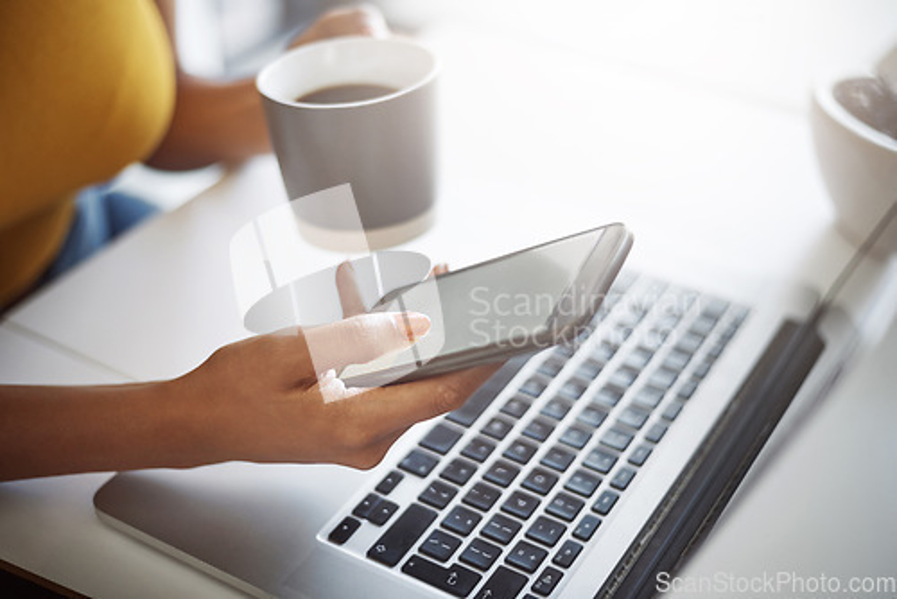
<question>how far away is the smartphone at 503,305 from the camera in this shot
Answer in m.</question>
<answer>about 0.551 meters</answer>
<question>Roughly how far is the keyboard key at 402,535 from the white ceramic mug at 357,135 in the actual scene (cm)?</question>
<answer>about 18.1 centimeters</answer>
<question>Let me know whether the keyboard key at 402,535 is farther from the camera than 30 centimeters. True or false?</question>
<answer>true</answer>
